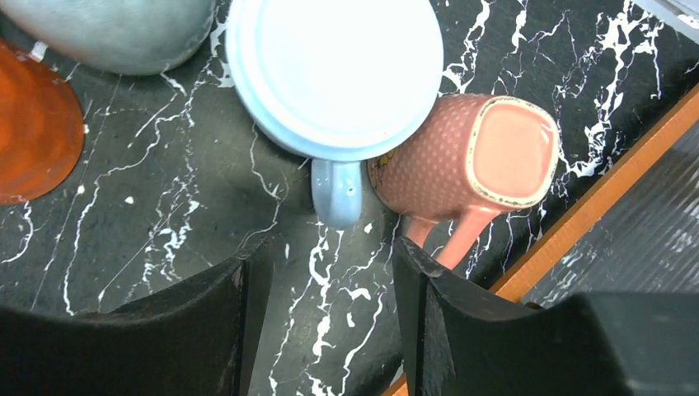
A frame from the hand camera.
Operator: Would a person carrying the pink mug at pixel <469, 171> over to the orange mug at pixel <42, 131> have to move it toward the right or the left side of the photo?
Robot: left
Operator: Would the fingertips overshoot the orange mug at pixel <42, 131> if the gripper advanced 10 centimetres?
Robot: yes
